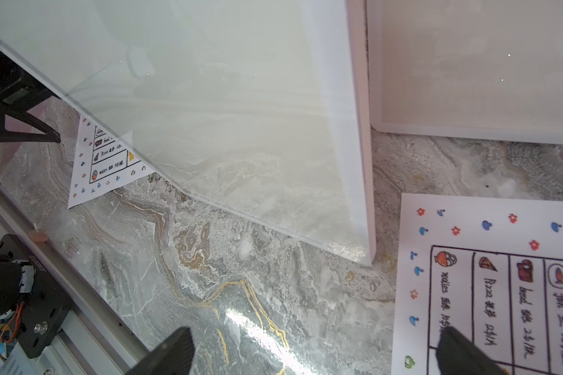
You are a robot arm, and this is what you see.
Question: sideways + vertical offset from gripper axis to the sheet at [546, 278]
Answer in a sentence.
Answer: The sideways and vertical offset from the gripper's axis to the sheet at [546, 278] is 16.5 cm to the right and 3.9 cm down.

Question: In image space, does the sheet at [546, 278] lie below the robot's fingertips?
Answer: No.

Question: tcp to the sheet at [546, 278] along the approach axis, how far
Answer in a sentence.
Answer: Along the gripper's pointing direction, the sheet at [546, 278] lies ahead of the fingertips by 7.5 cm.

